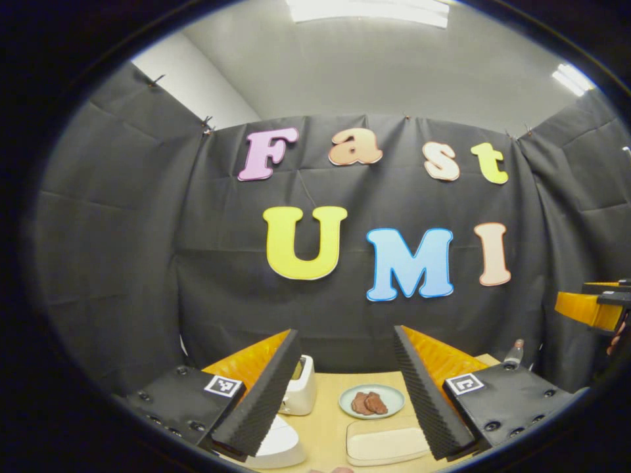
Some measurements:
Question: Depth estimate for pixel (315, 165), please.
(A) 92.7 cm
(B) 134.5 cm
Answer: A

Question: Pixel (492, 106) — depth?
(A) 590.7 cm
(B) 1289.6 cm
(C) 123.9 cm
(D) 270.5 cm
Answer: C

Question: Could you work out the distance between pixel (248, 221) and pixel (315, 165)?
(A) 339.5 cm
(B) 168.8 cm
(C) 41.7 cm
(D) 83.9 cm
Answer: C

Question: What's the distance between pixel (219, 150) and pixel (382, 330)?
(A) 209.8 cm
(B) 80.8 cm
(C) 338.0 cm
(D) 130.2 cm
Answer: D

